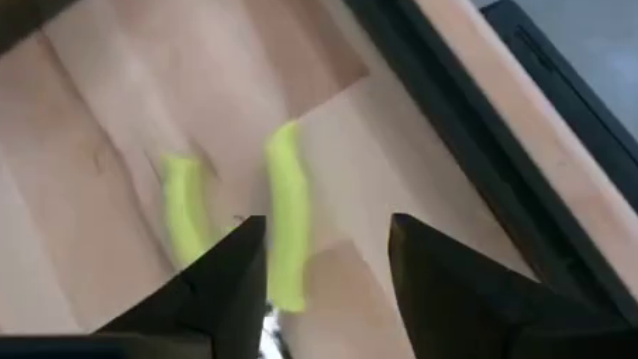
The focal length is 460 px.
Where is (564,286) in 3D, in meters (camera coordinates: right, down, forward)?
(0.087, 0.038, 0.168)

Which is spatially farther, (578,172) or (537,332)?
(578,172)

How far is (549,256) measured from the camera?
0.17 meters

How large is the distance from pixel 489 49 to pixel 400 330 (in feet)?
0.37

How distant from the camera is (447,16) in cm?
17.9

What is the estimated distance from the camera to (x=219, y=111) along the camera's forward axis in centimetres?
20.4

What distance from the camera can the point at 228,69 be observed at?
20.4 centimetres

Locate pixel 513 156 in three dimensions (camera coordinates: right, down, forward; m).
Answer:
(0.070, -0.008, 0.168)

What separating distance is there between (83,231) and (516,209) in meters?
0.19

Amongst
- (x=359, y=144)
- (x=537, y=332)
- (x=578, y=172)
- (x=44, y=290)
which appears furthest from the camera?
(x=44, y=290)

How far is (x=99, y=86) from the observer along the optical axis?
0.707 feet

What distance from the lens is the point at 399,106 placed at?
7.46 inches

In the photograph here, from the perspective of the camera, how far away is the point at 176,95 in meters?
0.21

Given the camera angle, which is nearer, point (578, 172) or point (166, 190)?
point (578, 172)

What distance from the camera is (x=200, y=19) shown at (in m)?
0.21

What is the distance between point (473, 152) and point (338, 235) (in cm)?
6.2

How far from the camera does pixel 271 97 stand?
20.0 centimetres

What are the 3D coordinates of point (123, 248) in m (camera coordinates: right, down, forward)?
(-0.090, 0.032, 0.206)

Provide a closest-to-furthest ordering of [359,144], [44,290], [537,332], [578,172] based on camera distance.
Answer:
[537,332], [578,172], [359,144], [44,290]

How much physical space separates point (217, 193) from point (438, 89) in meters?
0.10

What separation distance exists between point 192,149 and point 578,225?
15.6cm

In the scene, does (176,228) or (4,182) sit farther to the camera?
(4,182)

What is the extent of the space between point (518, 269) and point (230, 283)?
0.14 meters
